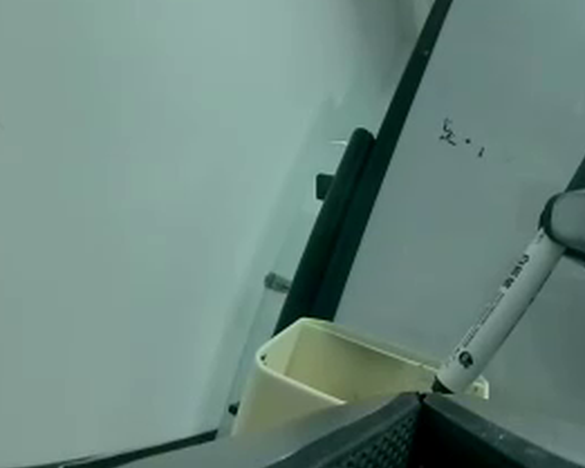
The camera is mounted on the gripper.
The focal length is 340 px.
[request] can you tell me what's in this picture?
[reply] a tilted close-up shows a white marker by an open cream container, with a dark-framed whiteboard-like panel with small black marks and a pale wall behind.
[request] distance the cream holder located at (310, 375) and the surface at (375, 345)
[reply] About 0.06 m.
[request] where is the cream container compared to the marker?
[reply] it's right next to the marker's lower end, just to the left.
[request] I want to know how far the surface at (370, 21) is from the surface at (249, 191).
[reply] 1.58 m or so.
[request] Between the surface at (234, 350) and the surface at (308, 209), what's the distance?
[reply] Estimated: 0.97 m.
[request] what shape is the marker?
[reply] a long, thin cylinder
